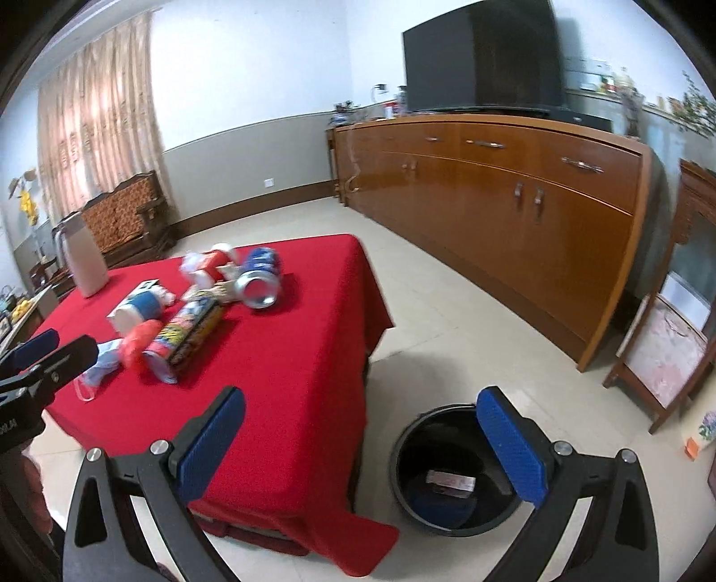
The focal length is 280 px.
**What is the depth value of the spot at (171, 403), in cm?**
About 24.5 cm.

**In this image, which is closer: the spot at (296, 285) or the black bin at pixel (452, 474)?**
The spot at (296, 285).

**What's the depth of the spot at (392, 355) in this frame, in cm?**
About 90.9 cm.

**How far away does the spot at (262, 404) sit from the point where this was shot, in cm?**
About 24.4 cm.

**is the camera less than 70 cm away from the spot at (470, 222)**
No.

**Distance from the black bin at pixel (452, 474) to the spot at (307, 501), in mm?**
About 470 mm.

